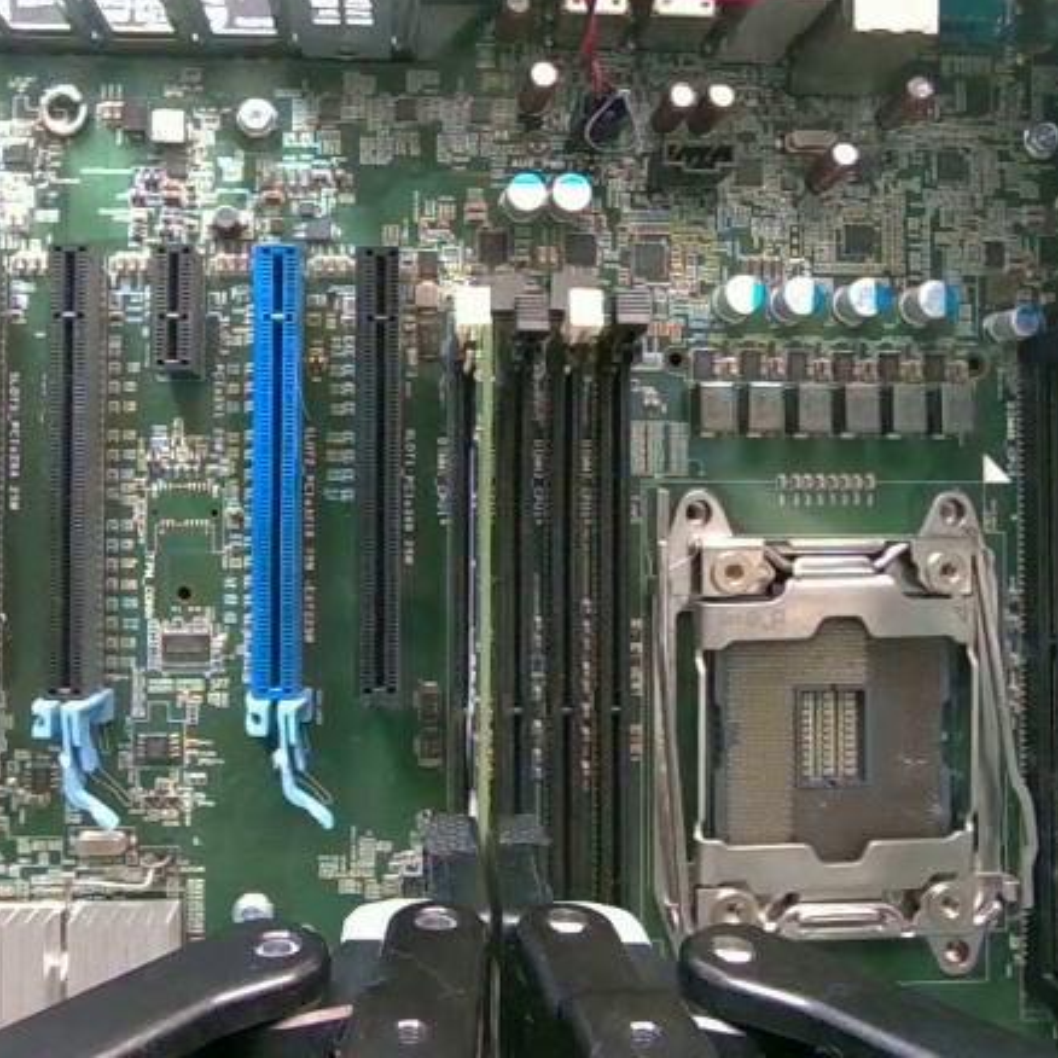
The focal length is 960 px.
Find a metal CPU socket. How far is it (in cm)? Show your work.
Location: (839, 730)
Opposite edges: (840, 937), (844, 538)
Apparent size = √((844 - 840)² + (937 - 538)²) = 399 px
Real size ≈ 8.3 cm
Distance from the camera = focal length · real size / apparent size = 960 · 8.3 / 399 = 20.0 cm
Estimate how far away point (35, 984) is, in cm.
18.3
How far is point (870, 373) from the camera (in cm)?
20.3
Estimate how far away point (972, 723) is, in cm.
20.1
